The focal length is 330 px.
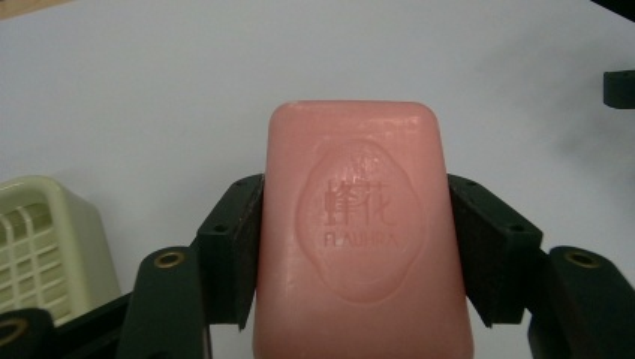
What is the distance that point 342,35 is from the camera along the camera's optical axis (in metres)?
0.28

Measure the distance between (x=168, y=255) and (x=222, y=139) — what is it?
0.531 feet

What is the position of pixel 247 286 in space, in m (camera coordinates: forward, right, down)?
(0.076, -0.016, 0.025)

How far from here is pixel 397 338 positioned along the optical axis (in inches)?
2.83

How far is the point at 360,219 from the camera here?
0.08 m

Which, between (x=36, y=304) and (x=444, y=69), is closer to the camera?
(x=36, y=304)

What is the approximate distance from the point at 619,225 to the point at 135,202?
29.5 centimetres

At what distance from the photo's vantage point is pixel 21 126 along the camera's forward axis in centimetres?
21.7

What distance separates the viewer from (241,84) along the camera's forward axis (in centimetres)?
24.6

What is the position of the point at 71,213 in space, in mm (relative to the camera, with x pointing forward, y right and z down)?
(156, -119, 16)

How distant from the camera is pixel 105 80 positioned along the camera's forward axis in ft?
0.79

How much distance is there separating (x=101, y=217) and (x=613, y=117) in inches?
14.30

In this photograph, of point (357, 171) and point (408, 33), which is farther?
point (408, 33)

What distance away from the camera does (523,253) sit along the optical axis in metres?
0.07

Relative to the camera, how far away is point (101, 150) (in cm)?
21.0

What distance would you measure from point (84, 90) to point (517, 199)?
1.014 ft

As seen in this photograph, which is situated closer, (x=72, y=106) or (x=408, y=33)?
(x=72, y=106)

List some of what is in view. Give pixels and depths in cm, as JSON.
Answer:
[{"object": "pink rectangular soap bar", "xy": [360, 231], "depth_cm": 7.9}]
